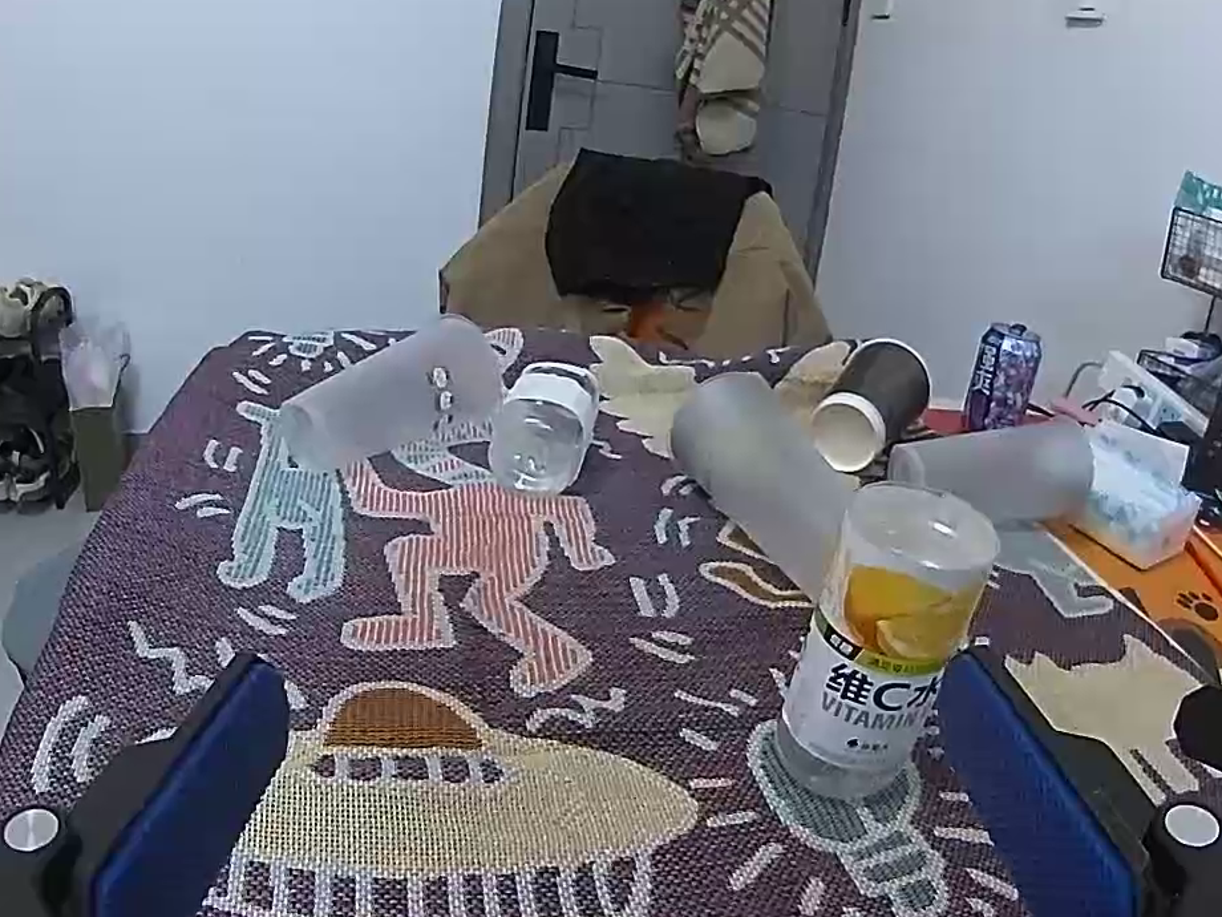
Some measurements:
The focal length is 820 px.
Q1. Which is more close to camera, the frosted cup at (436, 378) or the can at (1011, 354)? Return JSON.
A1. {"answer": "frosted cup"}

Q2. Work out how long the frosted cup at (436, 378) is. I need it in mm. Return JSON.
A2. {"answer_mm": 169}

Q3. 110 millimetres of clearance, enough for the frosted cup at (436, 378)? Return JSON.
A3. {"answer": true}

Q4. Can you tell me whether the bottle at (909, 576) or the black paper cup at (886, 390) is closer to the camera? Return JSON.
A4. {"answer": "bottle"}

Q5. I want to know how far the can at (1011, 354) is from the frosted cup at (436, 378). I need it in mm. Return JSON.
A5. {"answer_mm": 536}

